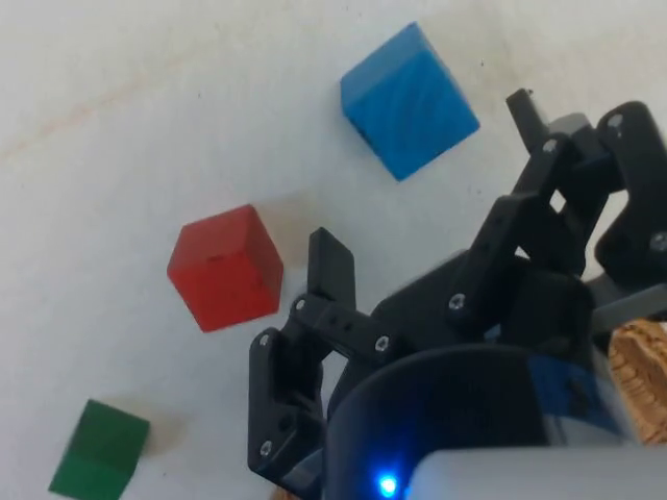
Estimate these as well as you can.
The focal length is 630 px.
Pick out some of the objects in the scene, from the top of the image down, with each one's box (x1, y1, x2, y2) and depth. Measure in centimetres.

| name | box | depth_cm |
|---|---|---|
| blue wooden cube | [341, 23, 479, 180] | 29.1 |
| red wooden cube | [168, 205, 283, 332] | 35.0 |
| green wooden cube | [49, 400, 150, 500] | 44.9 |

